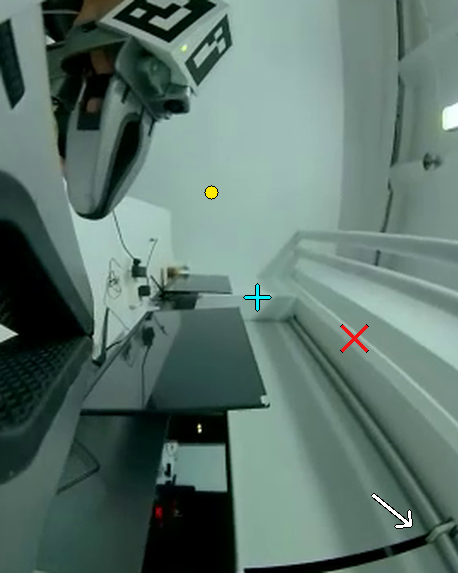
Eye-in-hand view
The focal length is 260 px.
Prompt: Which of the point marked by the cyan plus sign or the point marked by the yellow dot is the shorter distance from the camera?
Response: the point marked by the cyan plus sign

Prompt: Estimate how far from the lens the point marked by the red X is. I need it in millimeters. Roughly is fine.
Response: 1337 millimeters

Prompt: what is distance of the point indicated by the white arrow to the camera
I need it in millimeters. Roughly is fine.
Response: 460 millimeters

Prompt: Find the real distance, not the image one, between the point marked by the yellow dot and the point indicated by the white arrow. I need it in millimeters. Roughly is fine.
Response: 3027 millimeters

